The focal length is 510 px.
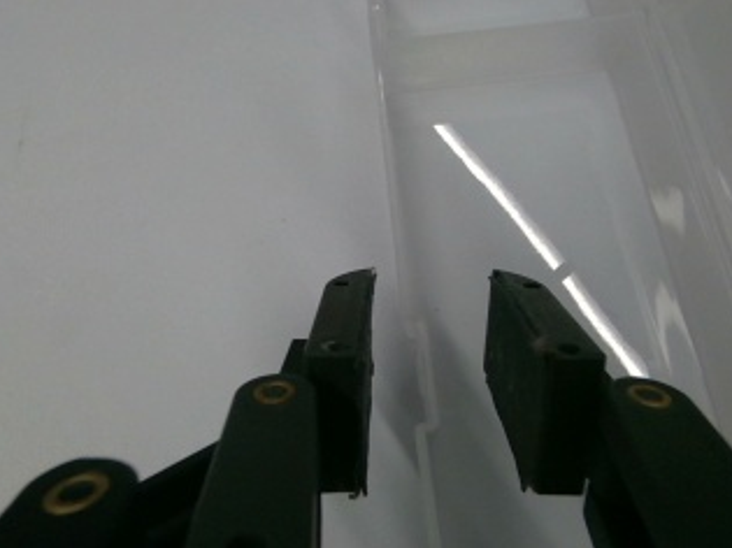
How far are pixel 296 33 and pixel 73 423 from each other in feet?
0.43

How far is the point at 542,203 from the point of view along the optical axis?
0.14m

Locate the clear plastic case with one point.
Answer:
(549, 145)

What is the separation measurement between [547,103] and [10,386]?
0.542 feet

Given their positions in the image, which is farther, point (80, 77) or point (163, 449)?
point (80, 77)

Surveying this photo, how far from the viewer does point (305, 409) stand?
6.4cm

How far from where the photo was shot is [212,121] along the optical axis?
0.15 m

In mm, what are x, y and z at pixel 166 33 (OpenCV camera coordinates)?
(-65, -79, 166)

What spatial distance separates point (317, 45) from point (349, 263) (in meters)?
0.07

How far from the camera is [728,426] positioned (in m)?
0.10

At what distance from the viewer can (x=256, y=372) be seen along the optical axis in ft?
0.42

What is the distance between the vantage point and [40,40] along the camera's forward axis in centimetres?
16.9

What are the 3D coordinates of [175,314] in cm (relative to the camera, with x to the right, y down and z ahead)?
(-5.0, 1.1, 13.4)

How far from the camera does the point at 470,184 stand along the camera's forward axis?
0.14 m

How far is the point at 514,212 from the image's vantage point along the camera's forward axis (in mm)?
136

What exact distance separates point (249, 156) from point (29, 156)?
6.8 centimetres

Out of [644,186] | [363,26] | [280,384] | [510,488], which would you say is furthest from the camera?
[363,26]

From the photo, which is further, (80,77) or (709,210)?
(80,77)
